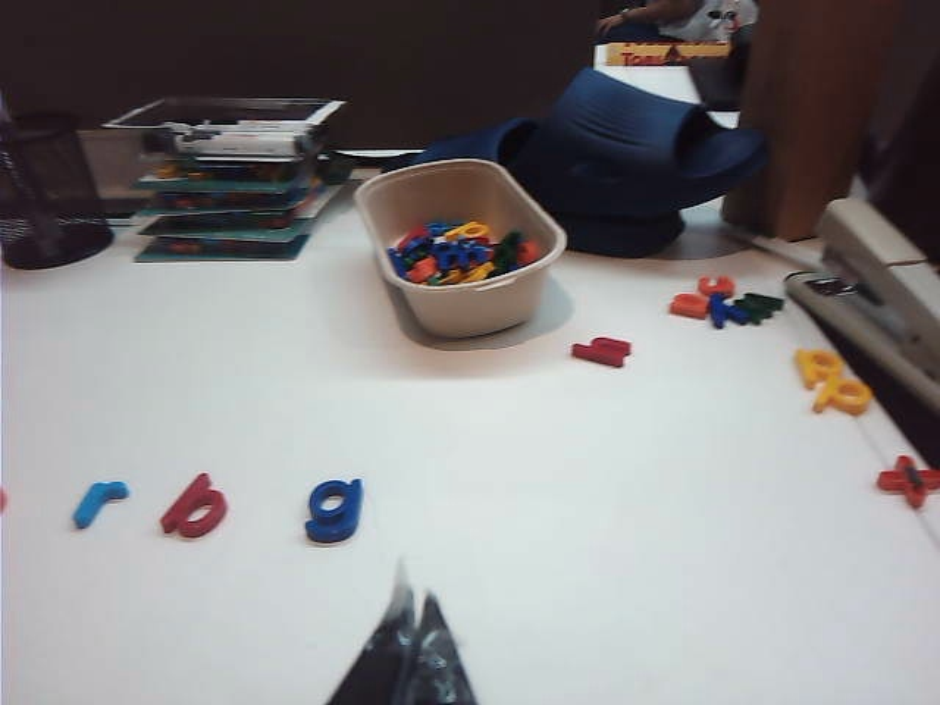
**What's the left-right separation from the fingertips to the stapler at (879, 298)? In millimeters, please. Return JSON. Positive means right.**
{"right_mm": 236}

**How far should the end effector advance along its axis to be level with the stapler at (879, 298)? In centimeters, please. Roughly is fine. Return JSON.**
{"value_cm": 29}

